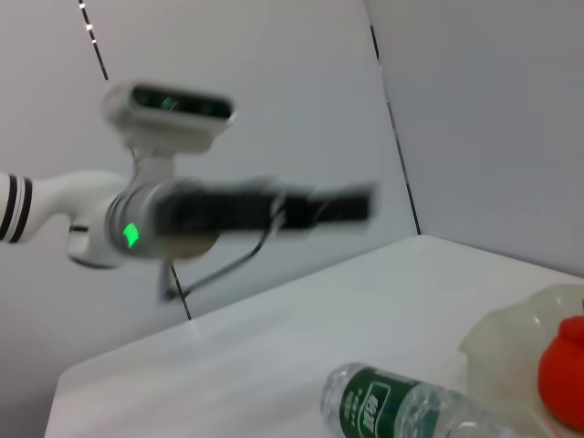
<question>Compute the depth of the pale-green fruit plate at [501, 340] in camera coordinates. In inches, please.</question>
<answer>18.0 in.</answer>
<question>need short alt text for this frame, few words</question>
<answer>Robot arm over white table</answer>
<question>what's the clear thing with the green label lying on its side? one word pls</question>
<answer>Bottle</answer>
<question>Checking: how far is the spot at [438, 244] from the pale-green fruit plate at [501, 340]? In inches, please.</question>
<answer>16.4 in.</answer>
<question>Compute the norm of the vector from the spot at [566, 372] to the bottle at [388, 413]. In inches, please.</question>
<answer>5.0 in.</answer>
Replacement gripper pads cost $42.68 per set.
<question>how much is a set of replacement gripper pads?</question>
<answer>A set costs $42.68.</answer>
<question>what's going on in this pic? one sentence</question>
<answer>A blurry white robot arm with a black gripper is above a white table holding a clear bottle with a green label and a pale wavy-edged dish with a red object in it.</answer>
